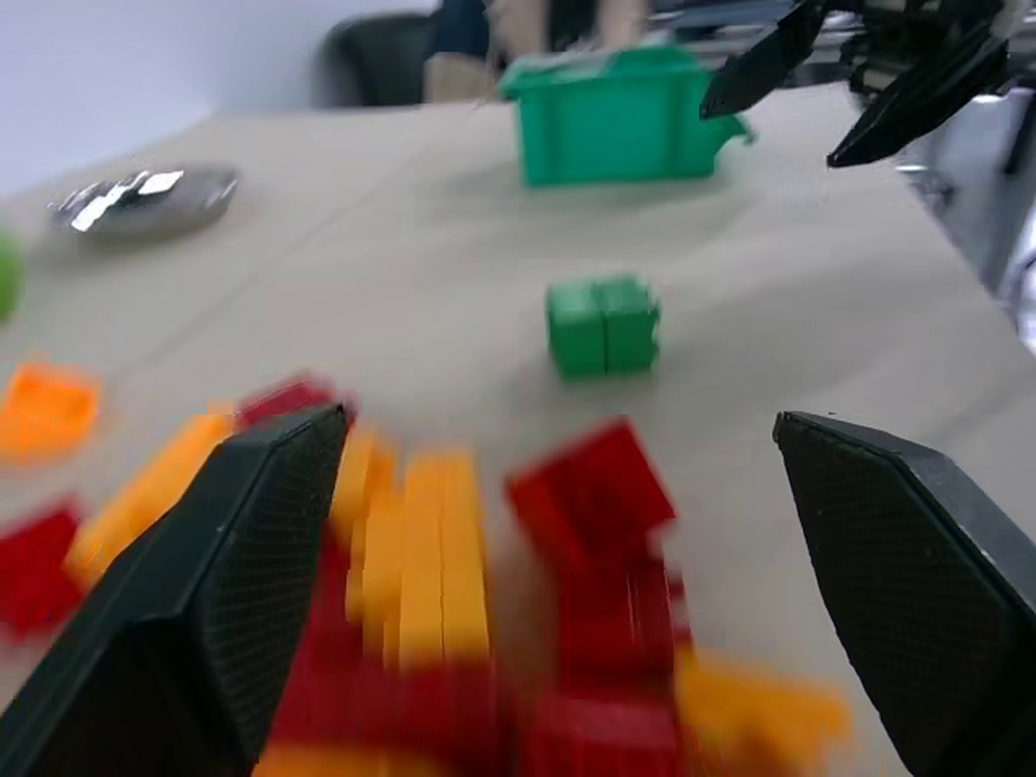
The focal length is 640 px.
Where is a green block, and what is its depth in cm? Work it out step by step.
Pixel: (602, 322)
Edges: (550, 333), (657, 320)
Size in the image = sqrt((657 - 550)^2 + (333 - 320)^2) = 108 px
Real size ≈ 4.5 cm
Distance from the camera = focal length * real size / size in the image = 640 * 4.5 / 108 = 26.7 cm
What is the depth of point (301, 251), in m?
0.438
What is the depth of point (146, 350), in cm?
33.7
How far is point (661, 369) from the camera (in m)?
0.279
